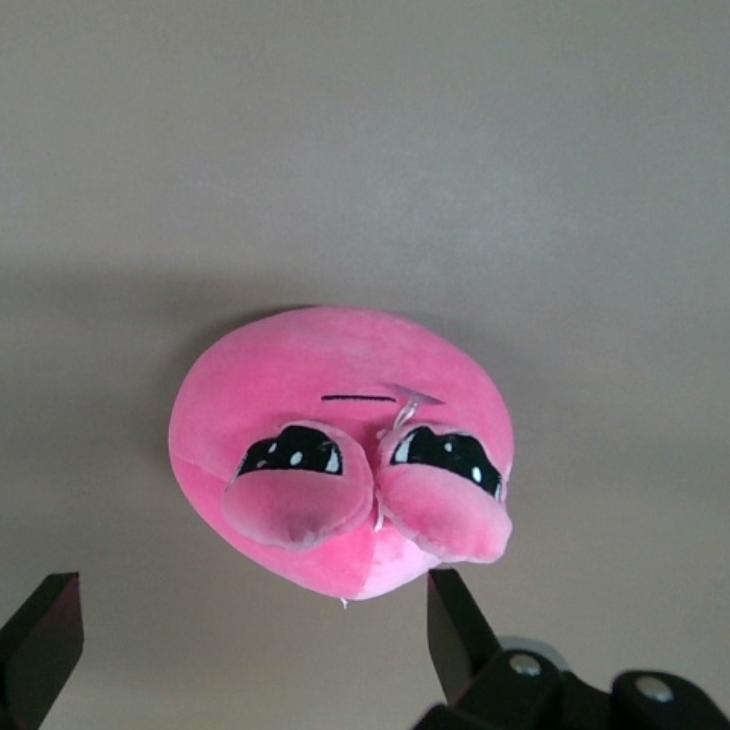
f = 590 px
Prompt: How far apart sideways are the gripper tips and the bright pink toy located at (x=342, y=441), and in what direction? (in inches)
Response: right 1.2 inches

Prompt: how far is the bright pink toy located at (x=342, y=441) off the gripper line vertically in the hand cam
(in inches)
Response: up 0.9 inches

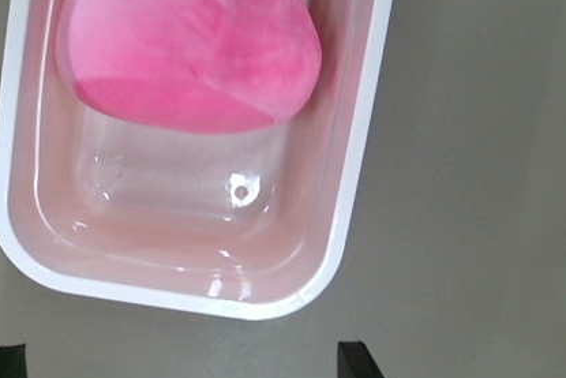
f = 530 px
Prompt: how far is the bright pink toy located at (x=184, y=32) off the gripper line vertically in the hand cam
(in inches)
Response: up 4.8 inches

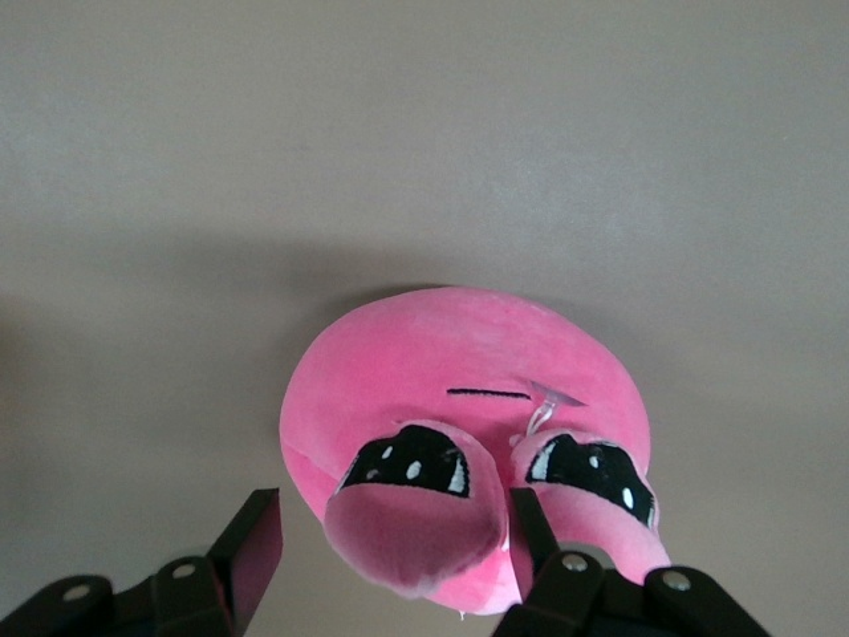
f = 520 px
Prompt: how far is the bright pink toy located at (x=441, y=398) off the gripper line vertically in the hand cam
(in inches)
Response: up 0.9 inches

